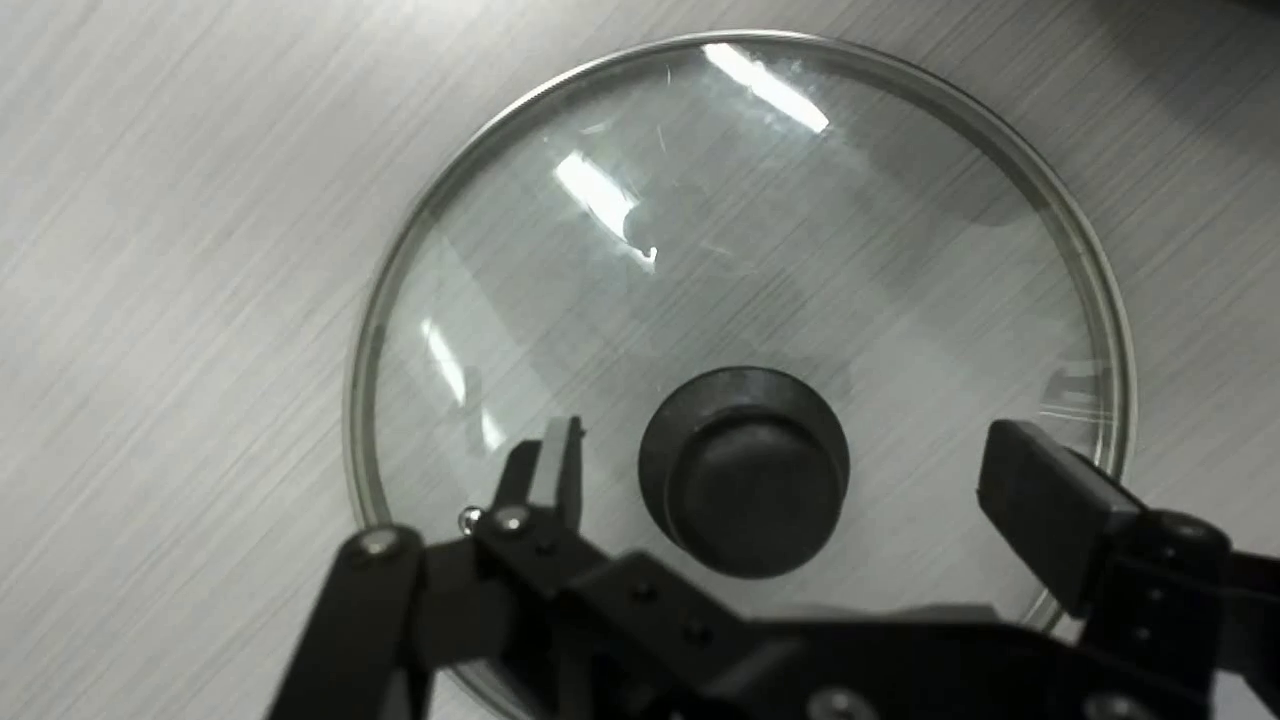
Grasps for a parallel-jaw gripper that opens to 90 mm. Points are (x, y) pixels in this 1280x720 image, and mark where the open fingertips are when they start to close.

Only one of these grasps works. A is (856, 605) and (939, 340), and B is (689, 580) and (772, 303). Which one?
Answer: B

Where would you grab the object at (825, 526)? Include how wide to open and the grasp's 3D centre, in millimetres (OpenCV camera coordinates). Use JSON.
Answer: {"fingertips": [[602, 476], [873, 419]], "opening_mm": 79, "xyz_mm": [27, 25, 211]}

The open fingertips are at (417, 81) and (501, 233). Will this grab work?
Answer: Yes

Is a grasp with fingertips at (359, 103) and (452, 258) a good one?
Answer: No

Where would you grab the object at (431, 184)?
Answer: [[467, 77], [537, 162]]

